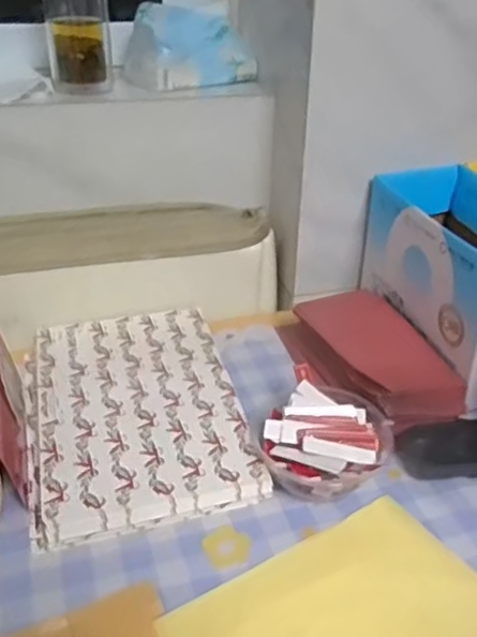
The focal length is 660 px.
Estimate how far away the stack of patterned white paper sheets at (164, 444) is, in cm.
60.6
